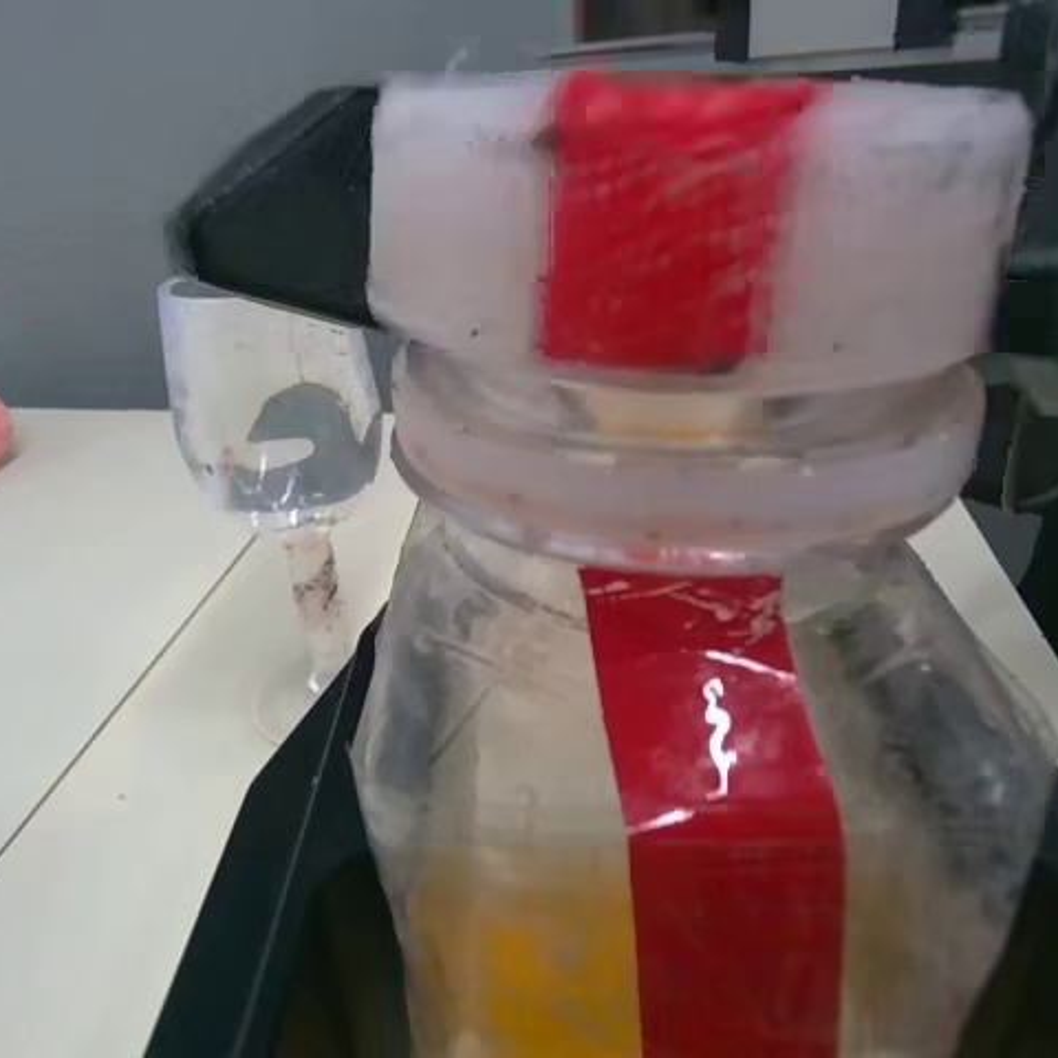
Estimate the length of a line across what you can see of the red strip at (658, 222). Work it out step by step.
True span ≈ 1.5 cm
Edge pixels: (553, 218), (779, 228)
Apparent span = √((779 − 553)² + (228 − 218)²) = 226 px
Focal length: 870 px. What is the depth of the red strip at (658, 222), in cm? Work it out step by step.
Depth = focal length × true span ÷ apparent span = 870 × 1.5 ÷ 226 = 5.8 cm
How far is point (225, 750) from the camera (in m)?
0.331
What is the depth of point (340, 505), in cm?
30.1
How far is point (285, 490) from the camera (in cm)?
28.8
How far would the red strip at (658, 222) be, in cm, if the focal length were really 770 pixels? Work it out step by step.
Depth = focal length × true span ÷ apparent span = 770 × 1.5 ÷ 226 = 5.1 cm
